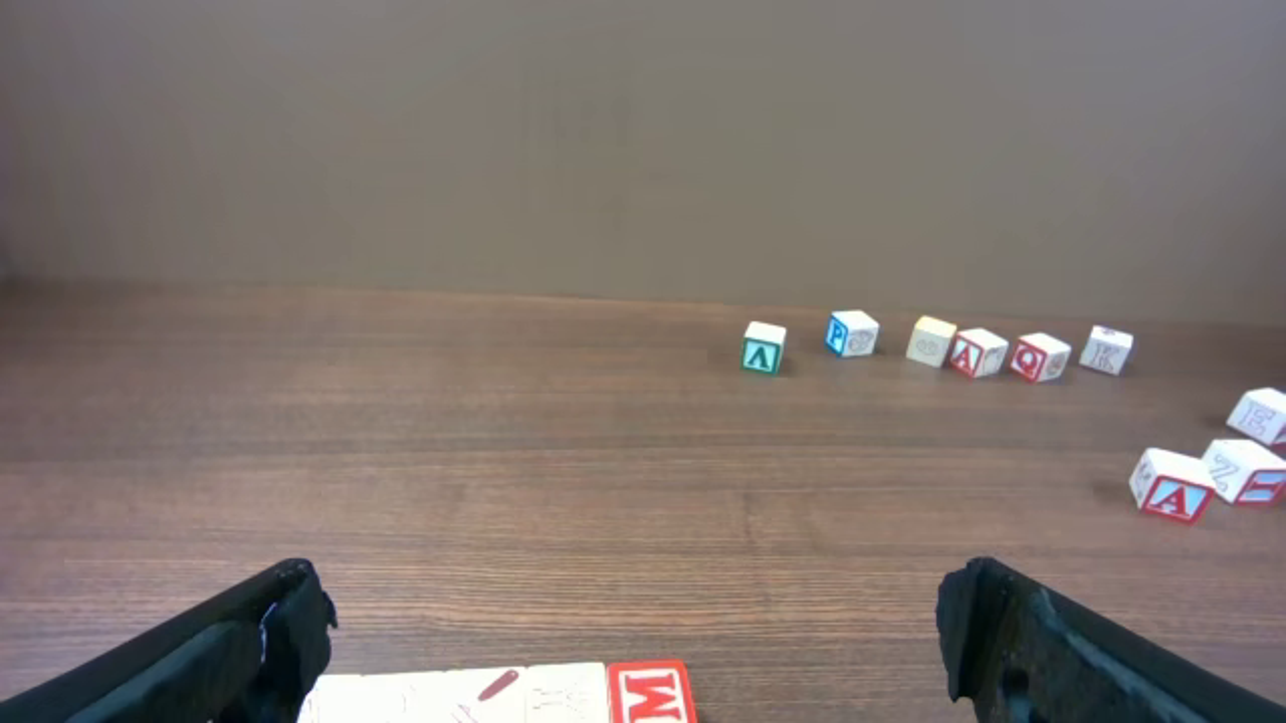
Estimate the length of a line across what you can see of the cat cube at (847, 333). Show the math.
Physical size ≈ 3.9 cm
Endpoints: (827, 328), (874, 340)
Size in pixels = √((874 − 827)² + (340 − 328)²) = 49 px
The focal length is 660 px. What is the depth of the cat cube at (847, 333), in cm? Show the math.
Depth = focal length × physical size / size in pixels = 660 × 3.9 / 49 = 52.5 cm
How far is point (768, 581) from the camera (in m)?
0.326
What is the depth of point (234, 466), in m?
0.373
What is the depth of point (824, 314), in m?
0.614
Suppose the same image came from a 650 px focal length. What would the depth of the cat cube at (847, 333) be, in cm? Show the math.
Depth = focal length × physical size / size in pixels = 650 × 3.9 / 49 = 51.7 cm
